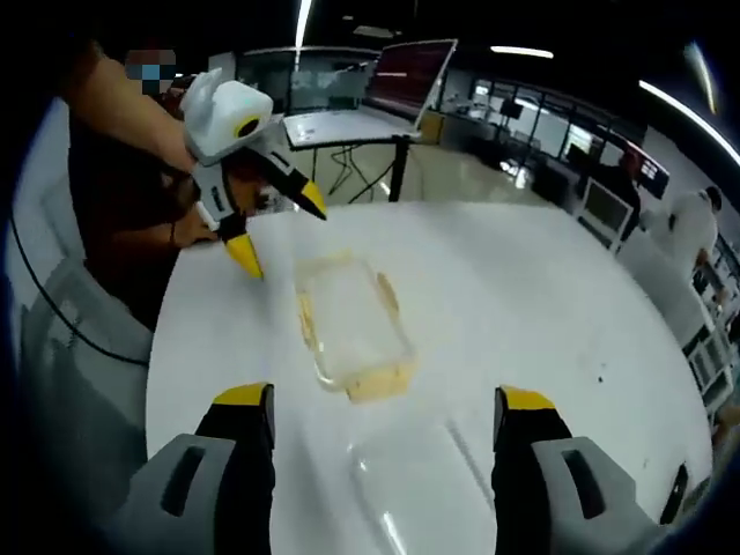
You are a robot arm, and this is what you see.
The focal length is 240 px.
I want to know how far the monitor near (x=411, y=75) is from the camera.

The camera is 0.409 metres from the monitor near (x=411, y=75).

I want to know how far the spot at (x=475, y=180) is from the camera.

The camera is 3.079 metres from the spot at (x=475, y=180).

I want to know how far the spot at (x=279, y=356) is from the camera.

The camera is 0.235 metres from the spot at (x=279, y=356).

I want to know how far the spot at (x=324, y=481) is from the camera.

The camera is 0.153 metres from the spot at (x=324, y=481).

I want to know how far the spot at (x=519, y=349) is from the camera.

The camera is 0.276 metres from the spot at (x=519, y=349).

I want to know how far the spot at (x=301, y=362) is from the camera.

The camera is 0.235 metres from the spot at (x=301, y=362).

